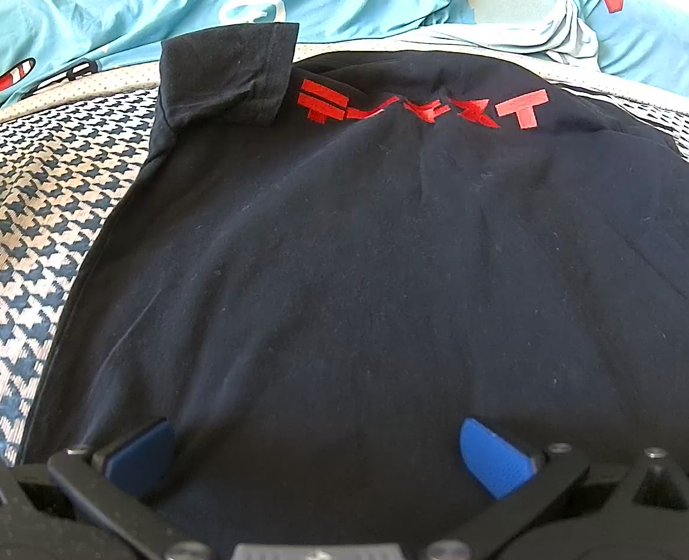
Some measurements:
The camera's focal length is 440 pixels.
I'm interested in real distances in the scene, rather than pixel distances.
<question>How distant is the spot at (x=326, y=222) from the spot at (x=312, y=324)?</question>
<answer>Approximately 6.9 centimeters</answer>
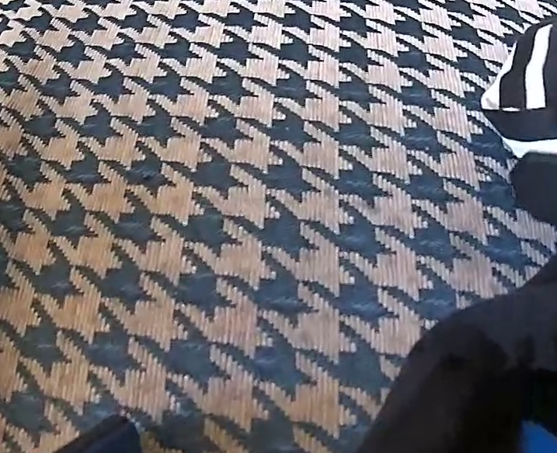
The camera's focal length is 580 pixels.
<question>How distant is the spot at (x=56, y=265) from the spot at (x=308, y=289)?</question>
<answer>Approximately 8.3 centimeters</answer>
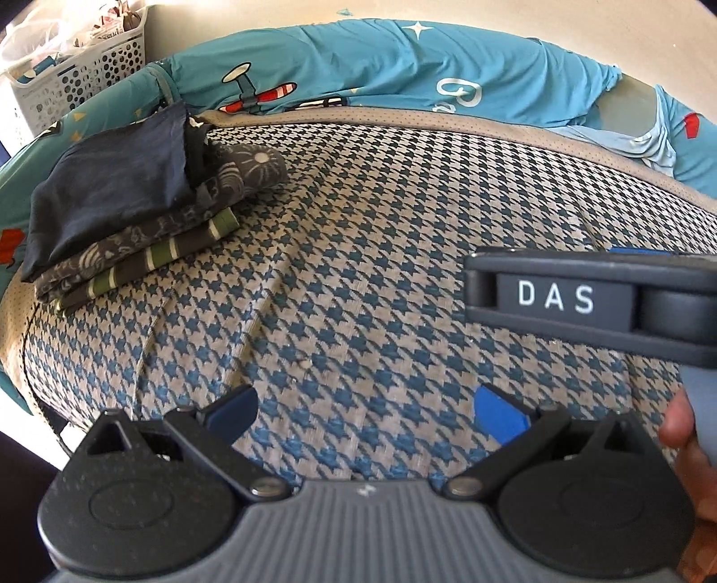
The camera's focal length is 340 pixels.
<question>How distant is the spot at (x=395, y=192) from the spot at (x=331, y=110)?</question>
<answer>Approximately 23.8 centimeters</answer>
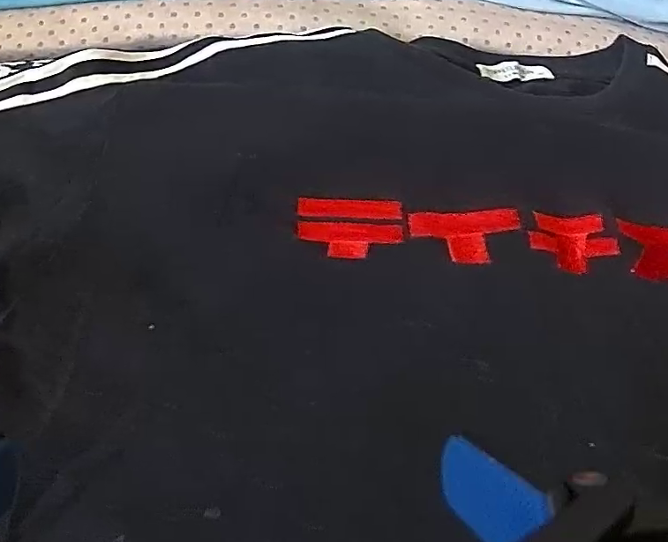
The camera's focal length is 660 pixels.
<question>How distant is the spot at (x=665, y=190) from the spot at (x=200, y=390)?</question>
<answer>Approximately 22.1 centimeters</answer>
